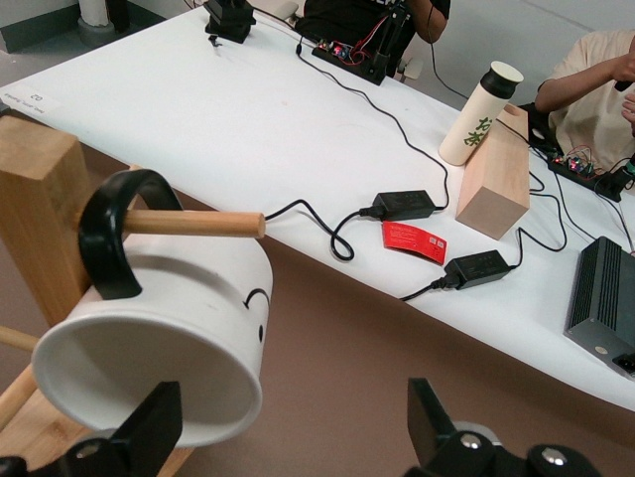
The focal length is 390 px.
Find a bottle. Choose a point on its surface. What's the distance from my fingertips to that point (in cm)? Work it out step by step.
Where the fingertips would meet: pixel (296, 388), depth ≈ 16.4 cm
Bottle: pixel (478, 110), depth ≈ 76.9 cm
Ahead = object depth − fingertip depth = 76.9 − 16.4 = 60.5 cm
Right of the fingertips ≈ 32.8 cm
Down from the fingertips ≈ -32.8 cm
Distance = √(ahead² + right² + down²) = √(60.5² + 32.8² + (-32.8)²) = 76.2 cm
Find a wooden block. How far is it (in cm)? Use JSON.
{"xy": [496, 178], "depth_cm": 70.0}
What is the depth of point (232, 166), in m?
0.657
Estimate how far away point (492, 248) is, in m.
0.714
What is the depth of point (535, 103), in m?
1.263
